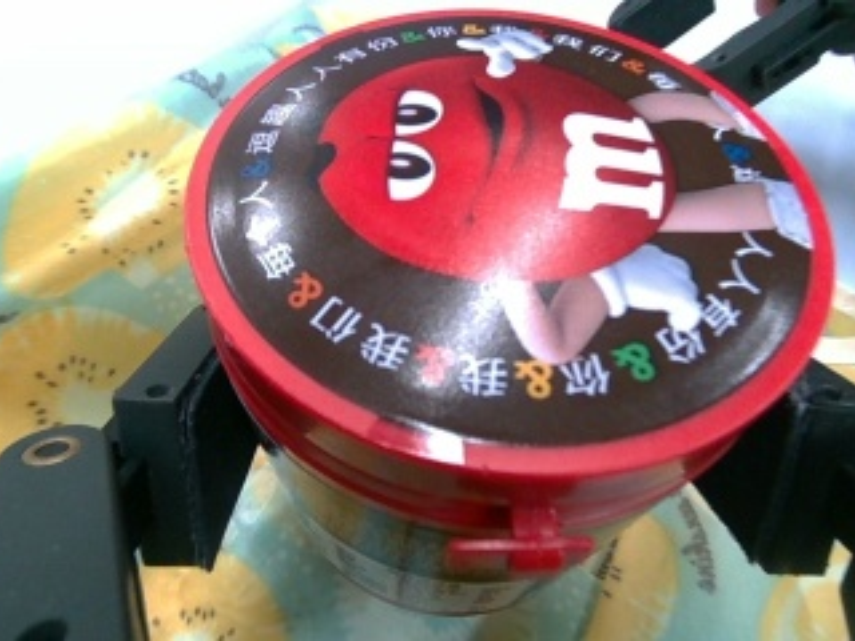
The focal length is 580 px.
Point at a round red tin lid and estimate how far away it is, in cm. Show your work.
Location: (508, 241)
Endpoints: (188, 212), (831, 274)
Apparent span = sqrt((831 - 188)^2 + (274 - 212)^2) = 646 px
True span: about 7.2 cm
Distance from the camera = focal length * true span / apparent span = 580 * 7.2 / 646 = 6.5 cm
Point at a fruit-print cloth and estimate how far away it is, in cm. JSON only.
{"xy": [14, 289], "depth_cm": 10.5}
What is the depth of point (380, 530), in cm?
6.8
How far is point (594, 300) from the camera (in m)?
0.061
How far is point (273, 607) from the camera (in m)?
0.128
